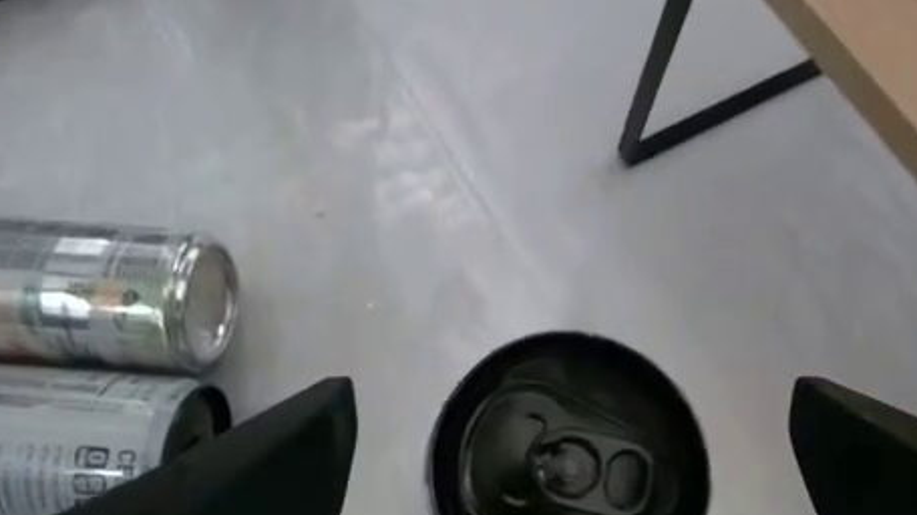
Prompt: How far does the hand have to reach forward to get level with the soda can at x=53, y=292?
Response: 4.8 inches

Prompt: Which way to the soda can at x=53, y=292 from the tool tip, left or right?
Response: left

